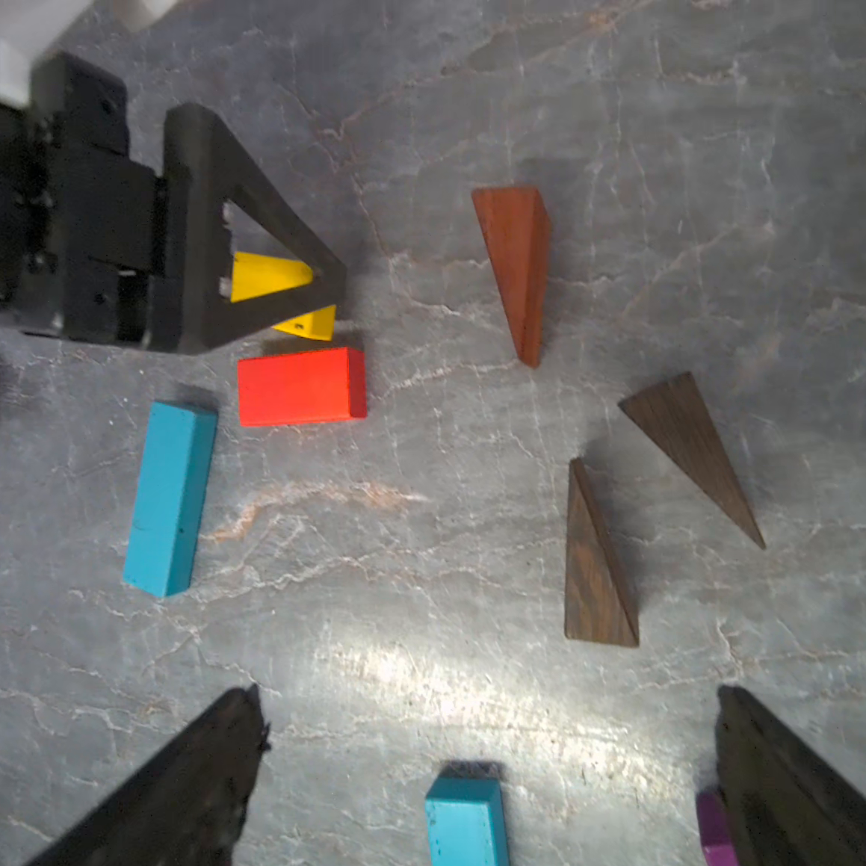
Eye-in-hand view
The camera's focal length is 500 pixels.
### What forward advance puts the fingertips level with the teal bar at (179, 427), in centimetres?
16.2 cm.

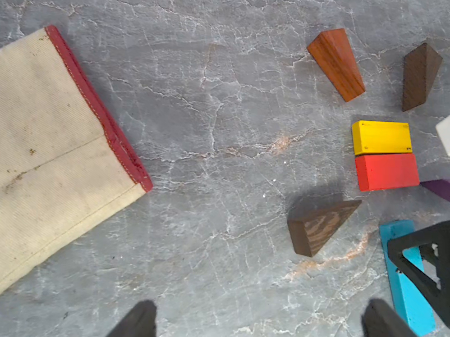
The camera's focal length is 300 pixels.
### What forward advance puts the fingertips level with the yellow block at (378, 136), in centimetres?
19.9 cm.

